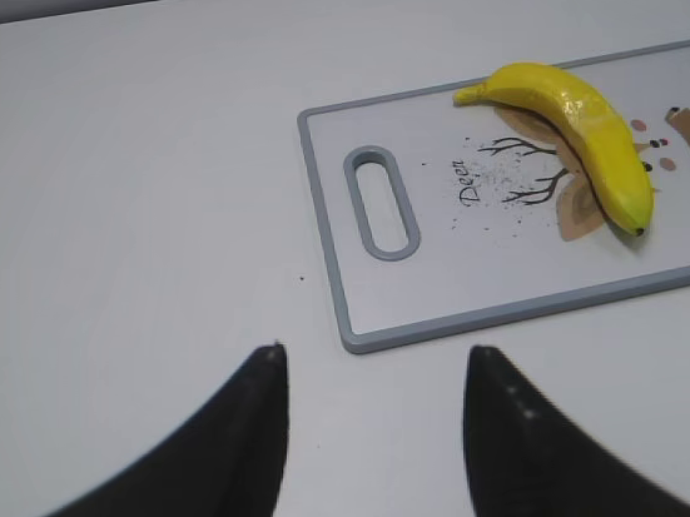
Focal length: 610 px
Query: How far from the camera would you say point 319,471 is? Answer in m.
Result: 0.339 m from the camera.
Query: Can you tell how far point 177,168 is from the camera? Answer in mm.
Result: 485 mm, roughly.
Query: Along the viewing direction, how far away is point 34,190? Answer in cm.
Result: I'd say 48.2 cm.
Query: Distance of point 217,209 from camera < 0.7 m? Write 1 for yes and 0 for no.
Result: 1
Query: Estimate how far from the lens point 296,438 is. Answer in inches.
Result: Looks like 13.8 in.
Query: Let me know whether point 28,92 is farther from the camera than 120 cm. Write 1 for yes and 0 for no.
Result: 0
